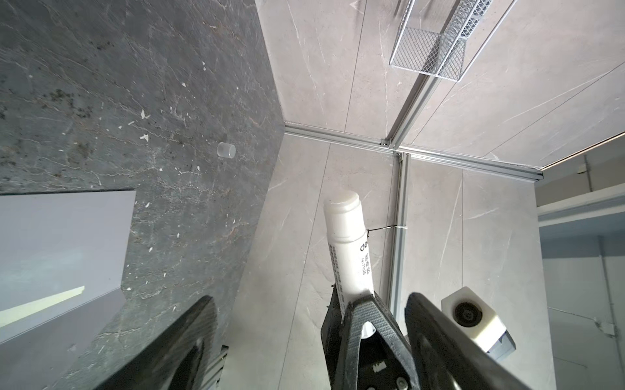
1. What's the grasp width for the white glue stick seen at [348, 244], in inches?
approx. 1 inch
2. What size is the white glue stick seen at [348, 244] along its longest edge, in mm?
approx. 65 millimetres
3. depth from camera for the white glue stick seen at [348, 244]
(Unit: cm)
approx. 13 centimetres
